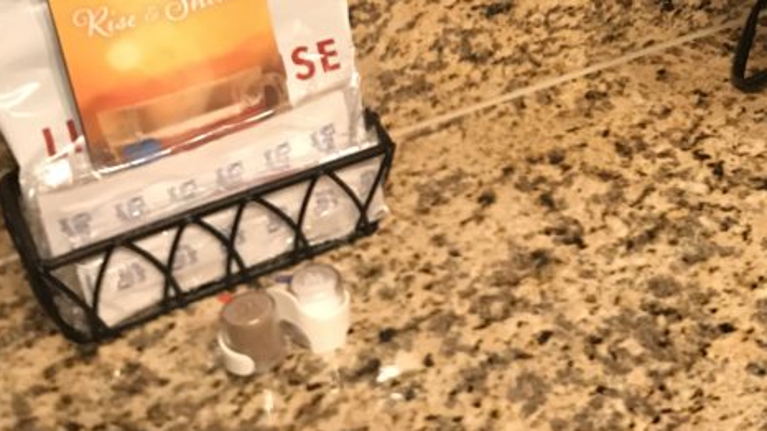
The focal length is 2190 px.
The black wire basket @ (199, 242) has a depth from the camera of 80.6 centimeters.
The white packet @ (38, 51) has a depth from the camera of 79.3 centimeters.
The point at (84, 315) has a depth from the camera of 79.3 centimeters.
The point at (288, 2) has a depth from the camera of 83.0 centimeters.
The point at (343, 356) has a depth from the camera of 79.2 centimeters.
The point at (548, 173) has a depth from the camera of 88.3 centimeters.
